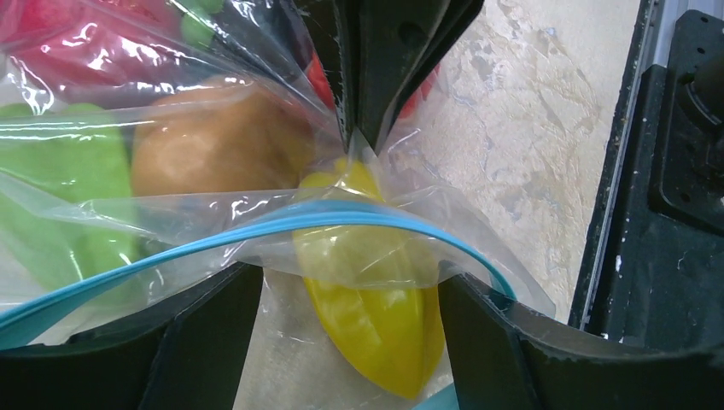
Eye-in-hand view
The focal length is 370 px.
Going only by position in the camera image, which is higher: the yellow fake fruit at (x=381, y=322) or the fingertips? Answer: The fingertips
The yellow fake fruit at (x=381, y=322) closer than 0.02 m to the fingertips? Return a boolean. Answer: False
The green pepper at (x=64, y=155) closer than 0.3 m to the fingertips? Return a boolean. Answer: True
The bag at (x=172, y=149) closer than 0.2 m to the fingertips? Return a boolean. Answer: True
